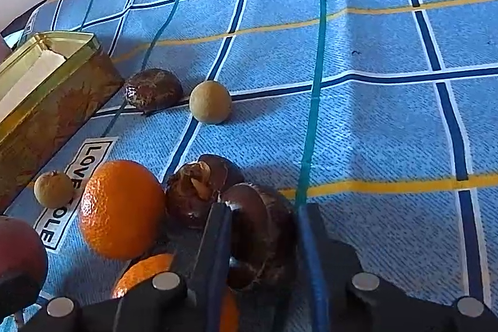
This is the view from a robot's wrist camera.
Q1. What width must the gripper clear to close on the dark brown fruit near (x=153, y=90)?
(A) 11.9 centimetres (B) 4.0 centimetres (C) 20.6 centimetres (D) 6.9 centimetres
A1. B

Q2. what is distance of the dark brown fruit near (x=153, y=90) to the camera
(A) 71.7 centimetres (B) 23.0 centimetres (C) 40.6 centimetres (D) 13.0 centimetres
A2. B

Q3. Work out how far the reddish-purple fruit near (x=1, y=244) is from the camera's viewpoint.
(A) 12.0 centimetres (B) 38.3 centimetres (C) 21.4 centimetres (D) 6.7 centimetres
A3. A

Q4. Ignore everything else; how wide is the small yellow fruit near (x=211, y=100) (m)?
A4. 0.026 metres.

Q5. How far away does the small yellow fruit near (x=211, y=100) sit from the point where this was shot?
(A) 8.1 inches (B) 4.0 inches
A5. A

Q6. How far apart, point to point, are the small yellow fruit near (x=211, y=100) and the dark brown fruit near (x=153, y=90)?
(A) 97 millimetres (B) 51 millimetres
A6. B

